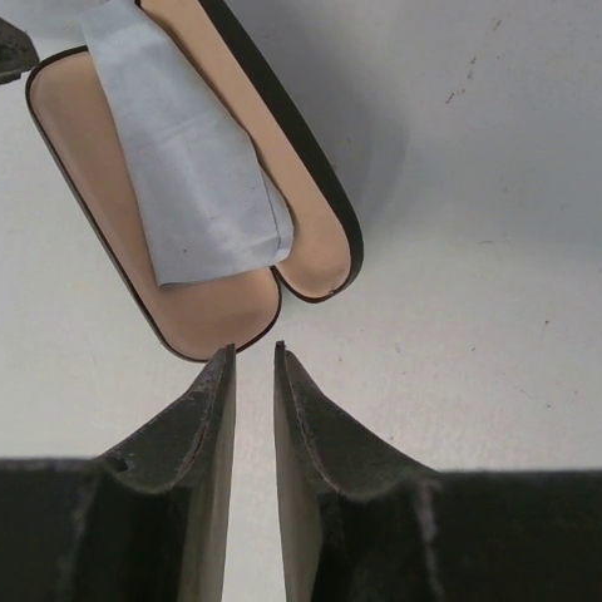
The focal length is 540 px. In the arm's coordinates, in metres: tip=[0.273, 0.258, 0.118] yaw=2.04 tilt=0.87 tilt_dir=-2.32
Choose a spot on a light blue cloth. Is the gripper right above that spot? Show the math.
Light blue cloth: pixel (220, 231)
Going straight down, the gripper lands at: (341, 318)
Gap right in the image ≈ -0.052 m
Gap up in the image ≈ 0.040 m
Image right, in the arm's axes = (cos(yaw), sin(yaw)) = (cos(2.04), sin(2.04)) = (-0.452, 0.892)
Image up, in the arm's axes = (-sin(yaw), cos(yaw)) = (-0.892, -0.452)
Move = gap right * image right + gap up * image up = -0.052 * (-0.452, 0.892) + 0.040 * (-0.892, -0.452) = (-0.012, -0.064) m
Goal = tip + move = (0.273, 0.258) + (-0.012, -0.064) = (0.261, 0.194) m
Length of the move = sqrt((-0.012)^2 + (-0.064)^2) = 0.065 m
Lined up (within 0.02 m)? 0.065 >= 0.02, so no
